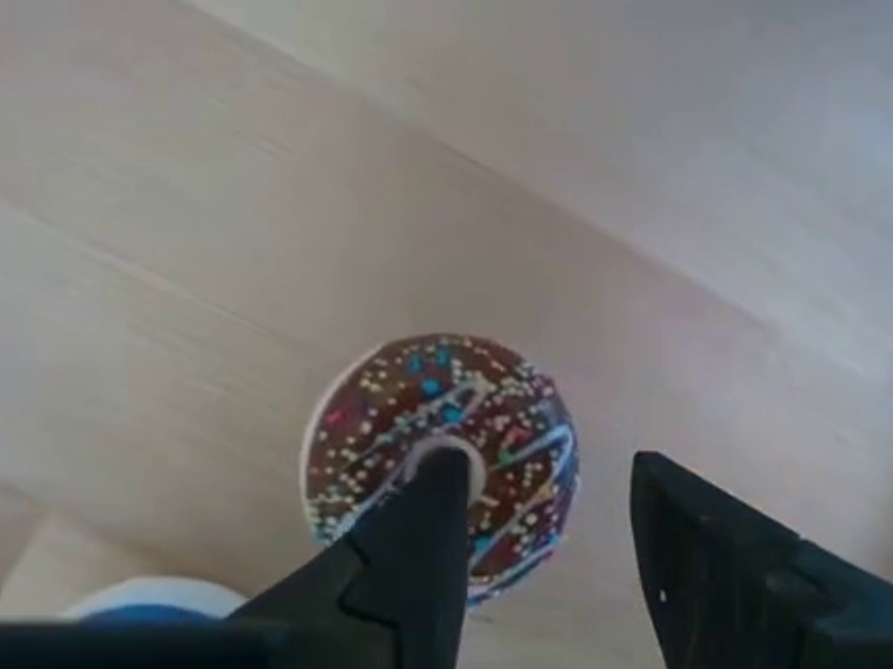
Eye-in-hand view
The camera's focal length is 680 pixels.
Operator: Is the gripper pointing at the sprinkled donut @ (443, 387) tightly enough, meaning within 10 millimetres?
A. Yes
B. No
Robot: B
